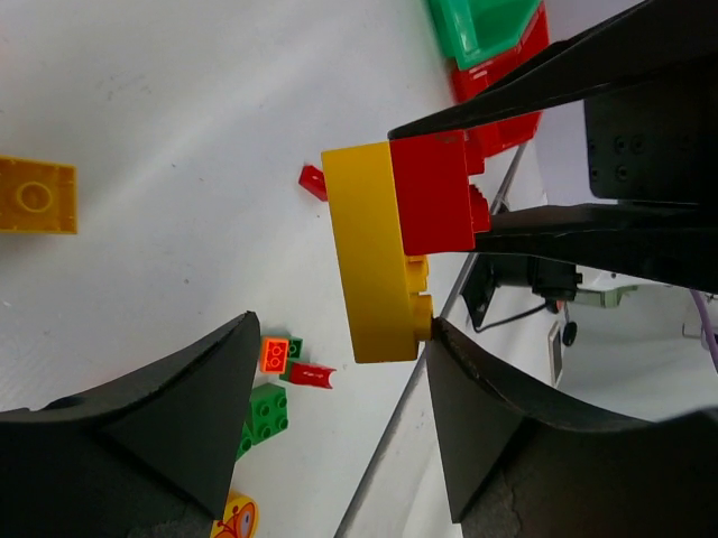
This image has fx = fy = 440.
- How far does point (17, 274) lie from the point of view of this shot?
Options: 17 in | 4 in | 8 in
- 8 in
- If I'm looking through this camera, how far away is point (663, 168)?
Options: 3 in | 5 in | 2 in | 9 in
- 5 in
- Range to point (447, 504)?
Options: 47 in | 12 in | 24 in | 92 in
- 24 in
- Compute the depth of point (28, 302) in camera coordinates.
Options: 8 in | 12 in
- 8 in
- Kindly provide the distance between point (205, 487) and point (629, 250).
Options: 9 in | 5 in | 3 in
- 5 in
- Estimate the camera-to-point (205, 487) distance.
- 4 in.
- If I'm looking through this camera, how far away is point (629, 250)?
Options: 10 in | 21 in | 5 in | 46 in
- 5 in
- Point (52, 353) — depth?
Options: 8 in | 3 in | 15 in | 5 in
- 8 in
